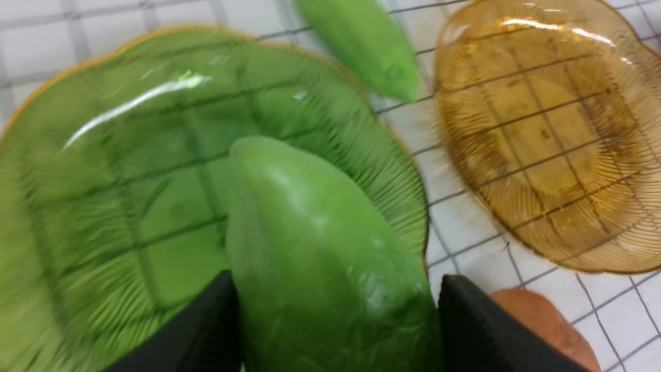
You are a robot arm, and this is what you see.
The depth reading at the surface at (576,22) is 41.8 cm.
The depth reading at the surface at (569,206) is 38.4 cm.
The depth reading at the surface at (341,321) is 8.7 cm.
